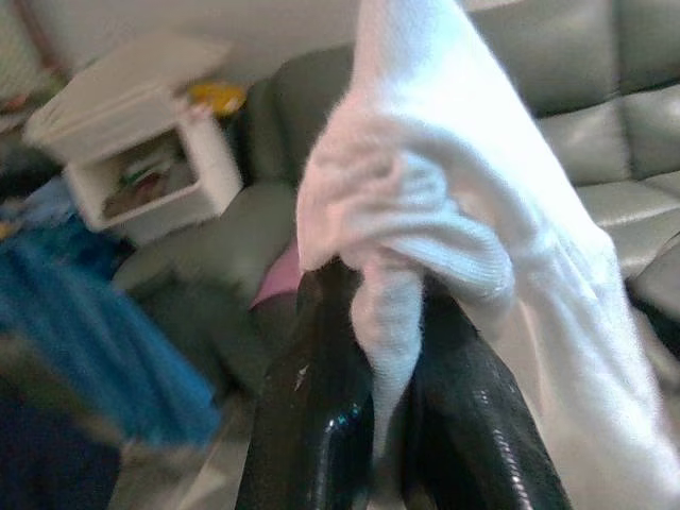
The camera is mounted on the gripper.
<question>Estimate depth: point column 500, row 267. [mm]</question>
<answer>75 mm</answer>
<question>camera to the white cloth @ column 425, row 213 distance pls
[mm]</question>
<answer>67 mm</answer>
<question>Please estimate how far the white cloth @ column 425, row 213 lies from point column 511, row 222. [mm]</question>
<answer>23 mm</answer>
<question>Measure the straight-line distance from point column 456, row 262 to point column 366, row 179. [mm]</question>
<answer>20 mm</answer>
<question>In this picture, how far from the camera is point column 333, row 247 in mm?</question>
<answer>73 mm</answer>
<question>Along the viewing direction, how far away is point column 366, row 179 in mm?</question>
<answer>70 mm</answer>
